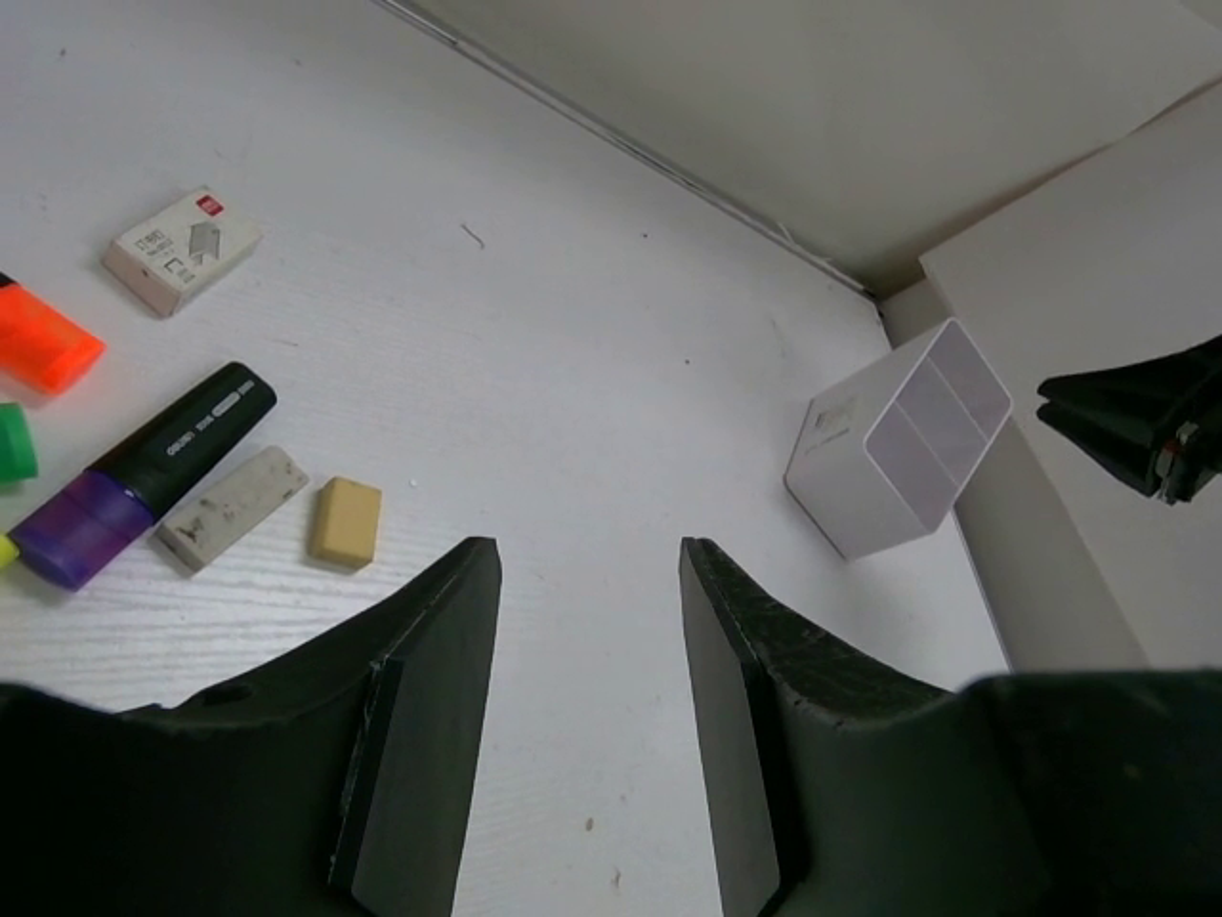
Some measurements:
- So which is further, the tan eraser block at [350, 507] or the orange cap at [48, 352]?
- the tan eraser block
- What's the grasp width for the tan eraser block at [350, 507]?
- 0.024 m
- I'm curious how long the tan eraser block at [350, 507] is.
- 0.035 m
